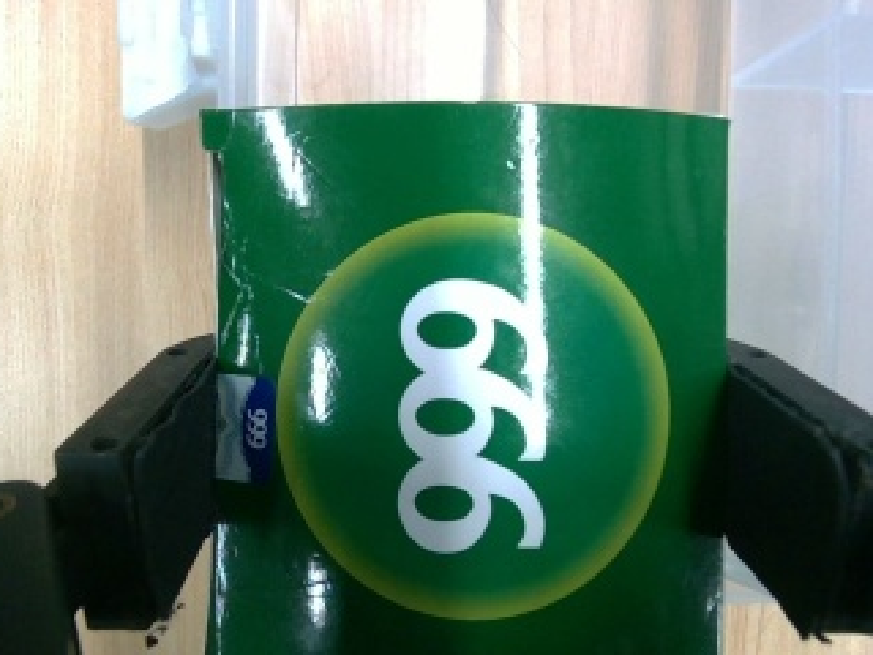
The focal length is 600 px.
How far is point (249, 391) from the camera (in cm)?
8.0
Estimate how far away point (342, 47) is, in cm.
23.2
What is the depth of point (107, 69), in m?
0.225
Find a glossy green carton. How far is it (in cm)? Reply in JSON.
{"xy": [473, 246], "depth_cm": 7.2}
